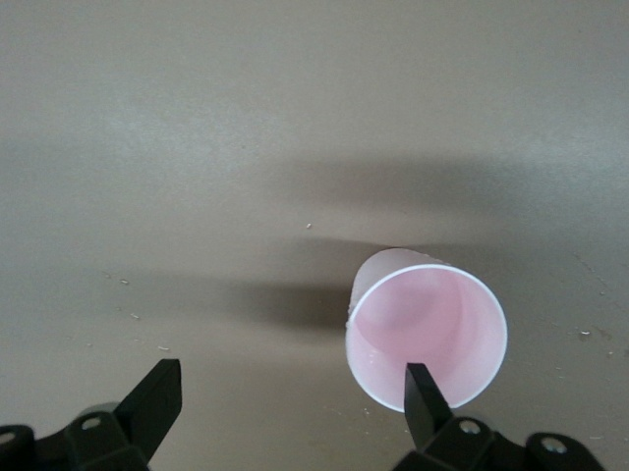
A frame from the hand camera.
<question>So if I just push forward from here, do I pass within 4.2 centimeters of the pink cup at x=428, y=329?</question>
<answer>no</answer>
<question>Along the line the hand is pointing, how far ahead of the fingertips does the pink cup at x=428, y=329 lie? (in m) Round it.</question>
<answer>approx. 0.09 meters</answer>
